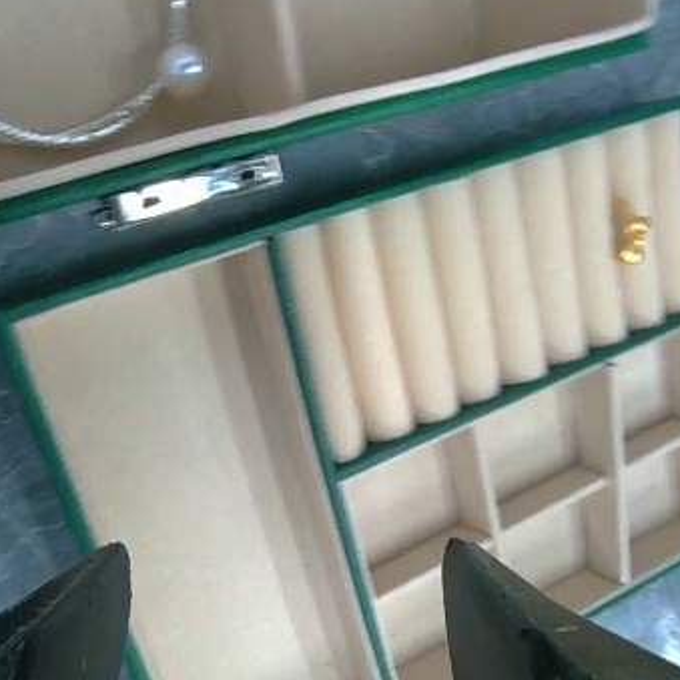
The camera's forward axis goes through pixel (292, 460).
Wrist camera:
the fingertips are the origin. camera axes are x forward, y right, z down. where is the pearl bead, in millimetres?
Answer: [27, -23, -106]
